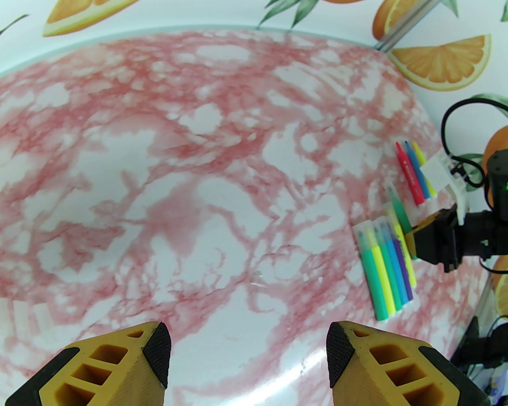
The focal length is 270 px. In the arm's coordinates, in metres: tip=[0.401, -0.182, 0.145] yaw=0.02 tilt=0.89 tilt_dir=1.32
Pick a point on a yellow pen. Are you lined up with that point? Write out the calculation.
Yellow pen: pixel (390, 212)
Going straight down, the gripper lands at: (182, 314)
Offset right in the picture ≈ 0.276 m
Offset up in the picture ≈ 0.120 m
Picture right, in the arm's axes = (cos(yaw), sin(yaw)) = (cos(0.02), sin(0.02)) = (1.000, 0.020)
Picture up, in the arm's axes = (-sin(yaw), cos(yaw)) = (-0.020, 1.000)
Move = offset right × picture right + offset up × picture up = 0.276 × (1.000, 0.020) + 0.120 × (-0.020, 1.000) = (0.274, 0.126) m
New position = tip + move = (0.401, -0.182) + (0.274, 0.126) = (0.675, -0.056) m
Distance to move = √(0.274² + 0.126²) = 0.302 m
Lined up (within 0.02 m)? 0.302 ≥ 0.02, so no
